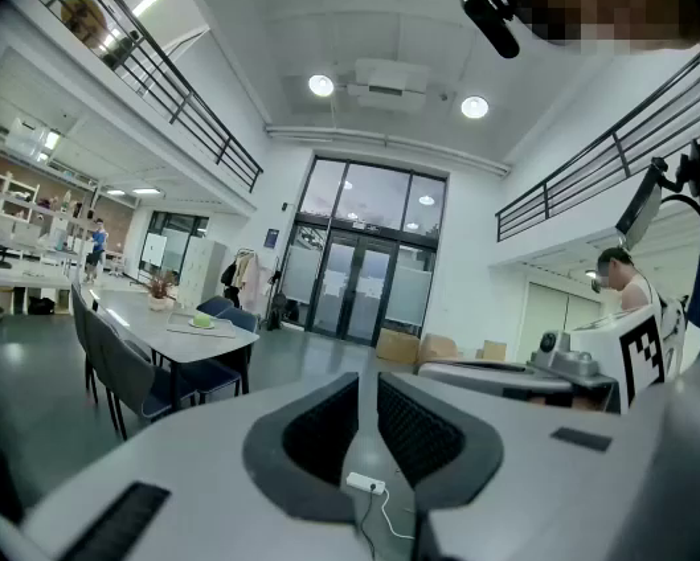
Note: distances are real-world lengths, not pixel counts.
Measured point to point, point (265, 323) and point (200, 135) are 3.89 meters apart.
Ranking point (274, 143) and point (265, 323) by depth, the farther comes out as point (274, 143).
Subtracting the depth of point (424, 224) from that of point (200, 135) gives -1.77 meters.
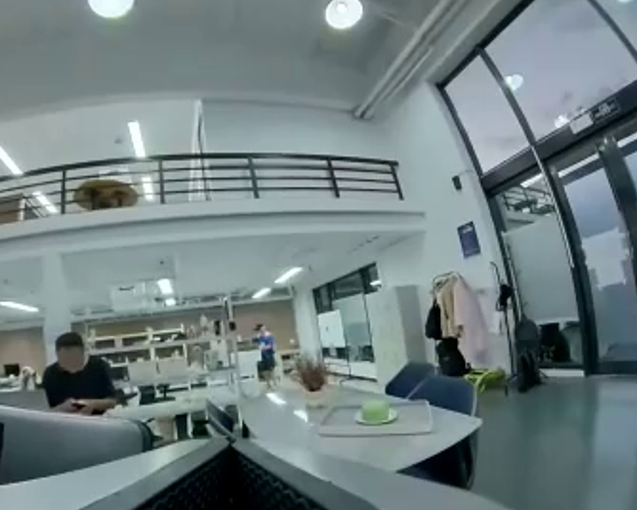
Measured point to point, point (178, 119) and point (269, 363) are 5.65 meters apart.
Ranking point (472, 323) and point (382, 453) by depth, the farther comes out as point (472, 323).
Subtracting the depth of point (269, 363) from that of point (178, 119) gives -1.05 meters.
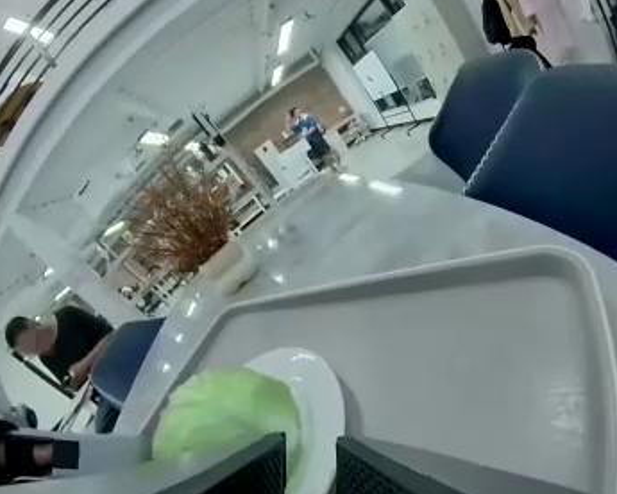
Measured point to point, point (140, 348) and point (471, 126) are 1.05 meters apart.
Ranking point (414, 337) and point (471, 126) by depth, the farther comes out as point (471, 126).
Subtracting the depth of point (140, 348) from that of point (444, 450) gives -0.61 meters.
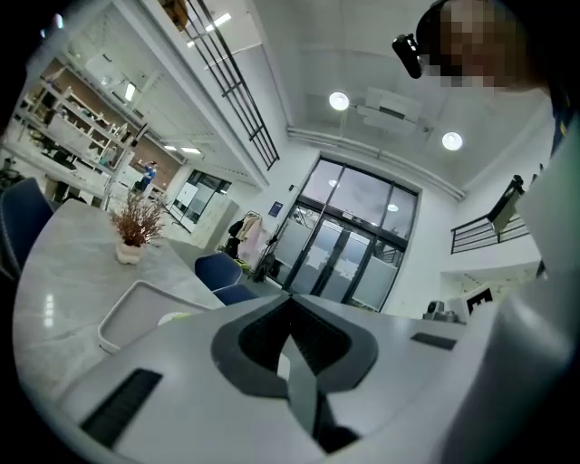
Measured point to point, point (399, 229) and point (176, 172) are 9.03 meters apart.
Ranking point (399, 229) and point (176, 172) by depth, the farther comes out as point (176, 172).
